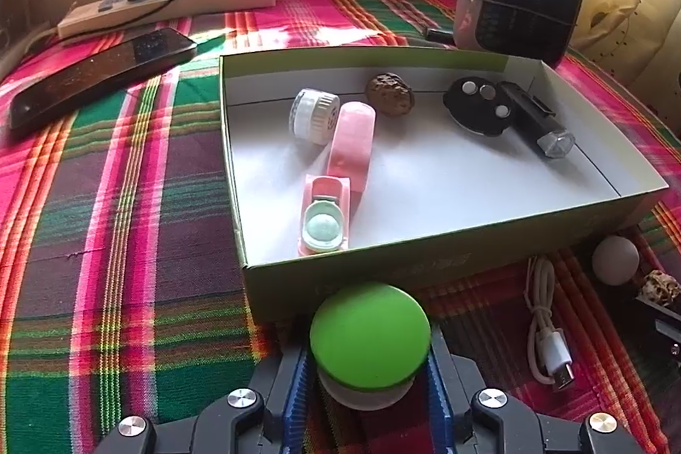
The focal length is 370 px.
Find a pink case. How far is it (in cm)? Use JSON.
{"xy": [351, 142], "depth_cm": 16.2}
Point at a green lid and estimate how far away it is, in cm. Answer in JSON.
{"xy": [370, 336], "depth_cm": 10.0}
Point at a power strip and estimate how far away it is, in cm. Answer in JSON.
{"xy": [179, 6], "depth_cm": 30.1}
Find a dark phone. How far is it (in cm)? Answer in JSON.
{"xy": [106, 78], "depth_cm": 20.1}
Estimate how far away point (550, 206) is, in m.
0.191
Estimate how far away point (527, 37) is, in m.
0.279
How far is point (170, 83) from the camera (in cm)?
22.0
